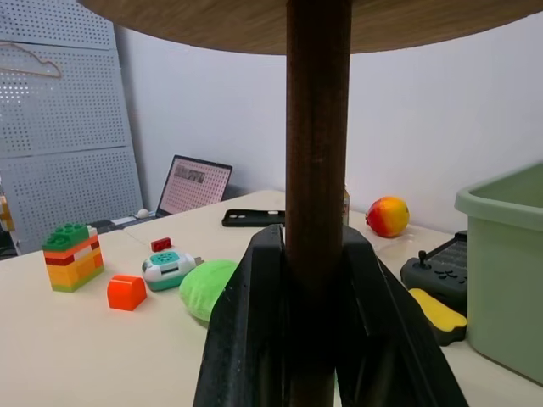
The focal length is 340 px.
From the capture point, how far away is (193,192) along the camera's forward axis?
1.043 metres

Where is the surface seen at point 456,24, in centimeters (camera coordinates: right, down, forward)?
(5.4, -5.1, 9.4)

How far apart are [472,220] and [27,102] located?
4.520 ft

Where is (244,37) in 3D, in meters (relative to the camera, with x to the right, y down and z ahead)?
(-0.007, -0.055, 0.110)

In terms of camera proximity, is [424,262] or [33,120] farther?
[33,120]

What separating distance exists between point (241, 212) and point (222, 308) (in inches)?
25.78

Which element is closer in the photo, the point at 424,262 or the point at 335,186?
the point at 335,186

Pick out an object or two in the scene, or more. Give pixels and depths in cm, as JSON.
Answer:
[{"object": "rod", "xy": [317, 126], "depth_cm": 6.7}]

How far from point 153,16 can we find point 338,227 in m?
0.077

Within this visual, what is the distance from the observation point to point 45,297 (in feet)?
1.432

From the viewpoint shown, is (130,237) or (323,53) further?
(130,237)

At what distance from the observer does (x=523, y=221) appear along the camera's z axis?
9.58 inches

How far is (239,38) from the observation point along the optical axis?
111 mm

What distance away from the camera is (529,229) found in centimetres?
24.6

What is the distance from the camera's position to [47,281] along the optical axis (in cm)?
47.5

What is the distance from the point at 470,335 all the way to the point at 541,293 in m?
0.090

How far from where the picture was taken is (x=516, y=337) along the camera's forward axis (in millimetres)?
282

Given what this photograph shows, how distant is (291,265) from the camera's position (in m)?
0.071
